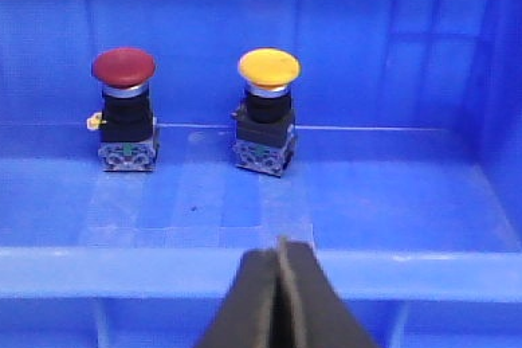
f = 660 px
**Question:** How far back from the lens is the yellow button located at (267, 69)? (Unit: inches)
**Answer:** 15.6 inches

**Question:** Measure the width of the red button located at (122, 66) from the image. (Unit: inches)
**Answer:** 1.4 inches

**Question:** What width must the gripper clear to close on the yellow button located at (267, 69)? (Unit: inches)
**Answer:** 1.4 inches

